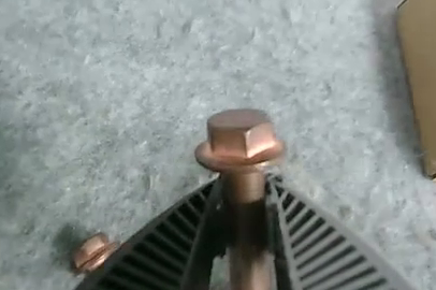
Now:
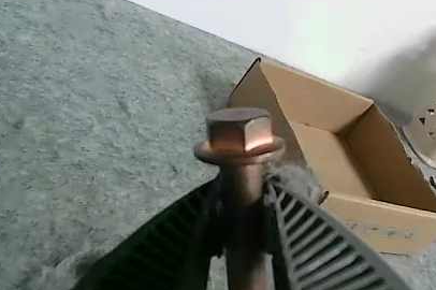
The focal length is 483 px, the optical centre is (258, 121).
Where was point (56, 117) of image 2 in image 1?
[221, 21]
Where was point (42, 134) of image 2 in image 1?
[207, 40]
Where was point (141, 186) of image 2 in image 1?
[293, 104]
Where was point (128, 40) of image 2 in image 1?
out of view
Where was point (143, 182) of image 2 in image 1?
[296, 99]
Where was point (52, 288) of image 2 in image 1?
hidden
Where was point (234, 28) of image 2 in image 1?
out of view
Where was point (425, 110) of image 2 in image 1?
out of view
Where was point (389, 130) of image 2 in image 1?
out of view
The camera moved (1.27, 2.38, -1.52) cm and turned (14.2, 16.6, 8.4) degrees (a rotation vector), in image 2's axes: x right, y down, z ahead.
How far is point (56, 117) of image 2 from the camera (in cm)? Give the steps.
In image 1: (221, 21)
Lens distortion: small
Corrected for the turn = (221, 21) rotated by (-14.2, -16.6, -8.4) degrees = (68, 157)
Parallax in y = 157 - 117 = 40 px
Pixels from centre = 157 - 121 = 36 px
Depth = (focal length * move down - pixels from centre * move ahead) / parallax = (483 * 2.38 - 36 * (-1.52)) / 40 = (1149.54 - (-54.72)) / 40 = 1204.26 / 40 = 30.1 cm
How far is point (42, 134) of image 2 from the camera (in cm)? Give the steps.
In image 1: (207, 40)
Lens distortion: small
Corrected for the turn = (207, 40) rotated by (-14.2, -16.6, -8.4) degrees = (54, 179)
Parallax in y = 179 - 134 = 45 px
Pixels from centre = 179 - 121 = 58 px
Depth = (focal length * move down - pixels from centre * move ahead) / parallax = (483 * 2.38 - 58 * (-1.52)) / 45 = (1149.54 - (-88.16)) / 45 = 1237.7 / 45 = 27.5 cm
